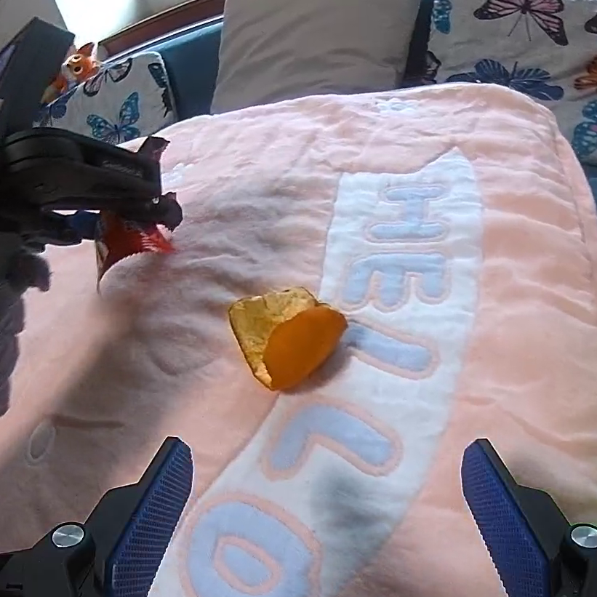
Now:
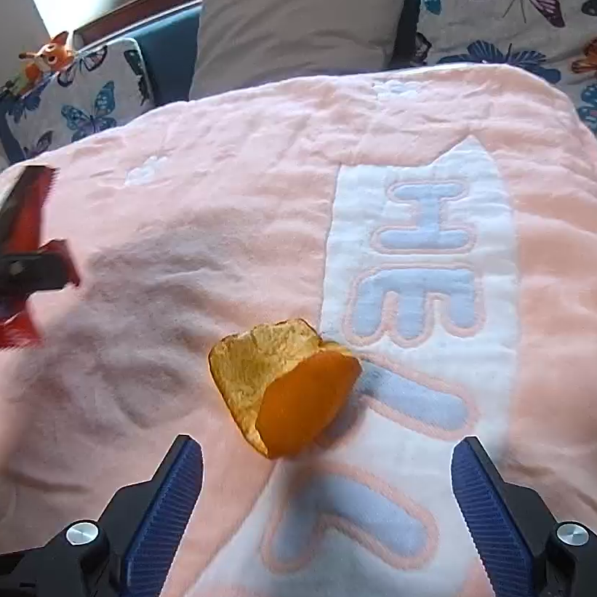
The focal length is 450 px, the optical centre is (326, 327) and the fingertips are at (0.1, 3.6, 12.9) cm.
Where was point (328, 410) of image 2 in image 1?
[320, 353]
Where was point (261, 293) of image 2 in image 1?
[272, 272]
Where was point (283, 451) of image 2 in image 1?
[283, 387]
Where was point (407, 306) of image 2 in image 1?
[389, 281]
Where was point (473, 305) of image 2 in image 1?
[442, 280]
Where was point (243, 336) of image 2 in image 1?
[256, 299]
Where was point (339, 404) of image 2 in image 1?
[328, 351]
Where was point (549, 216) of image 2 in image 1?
[512, 211]
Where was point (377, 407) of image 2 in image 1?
[359, 355]
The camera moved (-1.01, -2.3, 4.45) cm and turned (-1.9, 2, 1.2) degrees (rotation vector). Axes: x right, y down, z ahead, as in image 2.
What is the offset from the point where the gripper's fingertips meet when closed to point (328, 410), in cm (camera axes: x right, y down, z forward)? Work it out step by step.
Same point in image 1: (320, 353)
Lens distortion: small
Without the rotation = (320, 353) rotated by (1.9, -2, -1.2) degrees = (305, 338)
Disparity in y = 338 - 410 = -72 px
Pixels from centre = 338 - 327 = 11 px
Depth = (focal length × move down - pixels from centre × move ahead) / disparity = (450 × (-2.3) - 11 × 4.45) / (-72) = (-1035 - 48.95) / (-72) = -1083.95 / (-72) = 15.1 cm
Right of the camera = (x - centre x) × depth / focal length = (328 - 326) × 15.1 / 450 = 0.1 cm
Down from the camera = (y - centre y) × depth / focal length = (410 - 327) × 15.1 / 450 = 2.8 cm
Offset = (right, down, depth) - fingertips = (0.1, 2.8, 15.1) - (0.1, 3.6, 12.9) = (0.0, -0.8, 2.2) cm
Would closing now pinch that exact spot? no
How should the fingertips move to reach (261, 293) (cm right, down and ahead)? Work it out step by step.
Same point in image 1: (272, 272)
Lens distortion: small
Without the rotation = (272, 272) rotated by (1.9, -2, -1.2) degrees = (254, 258)
Disparity in y = 258 - 293 = -35 px
Pixels from centre = 258 - 327 = -69 px
Depth = (focal length × move down - pixels from centre × move ahead) / disparity = (450 × (-2.3) - (-69) × 4.45) / (-35) = (-1035 - (-307.05)) / (-35) = -727.95 / (-35) = 20.8 cm
Right of the camera = (x - centre x) × depth / focal length = (261 - 326) × 20.8 / 450 = -3.0 cm
Down from the camera = (y - centre y) × depth / focal length = (293 - 327) × 20.8 / 450 = -1.6 cm
Offset = (right, down, depth) - fingertips = (-3.0, -1.6, 20.8) - (0.1, 3.6, 12.9) = (-3.1, -5.2, 7.9) cm
Would closing now pinch that exact spot? no
